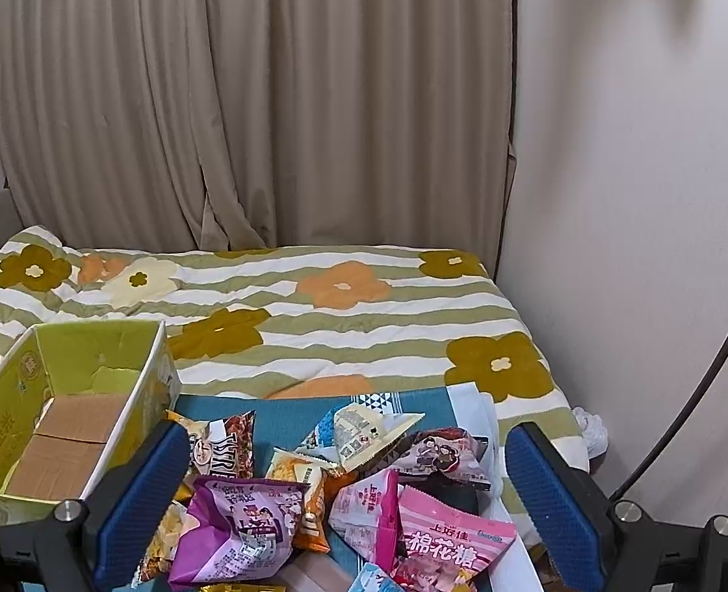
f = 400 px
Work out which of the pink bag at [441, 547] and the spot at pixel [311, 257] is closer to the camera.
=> Of the pink bag at [441, 547] and the spot at pixel [311, 257], the one in front from the camera's view is the pink bag at [441, 547].
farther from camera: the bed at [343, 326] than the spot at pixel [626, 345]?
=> Yep.
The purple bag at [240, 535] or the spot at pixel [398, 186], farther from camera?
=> Checking the purple bag at [240, 535] against the spot at pixel [398, 186], the farther from the camera turns out to be the spot at pixel [398, 186].
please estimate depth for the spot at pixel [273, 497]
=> The range from the camera to the spot at pixel [273, 497] is 30.0 centimeters.
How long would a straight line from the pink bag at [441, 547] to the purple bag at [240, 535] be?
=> The pink bag at [441, 547] and the purple bag at [240, 535] sit about 17.0 centimeters from each other.
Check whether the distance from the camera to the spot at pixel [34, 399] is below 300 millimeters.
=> Nope.
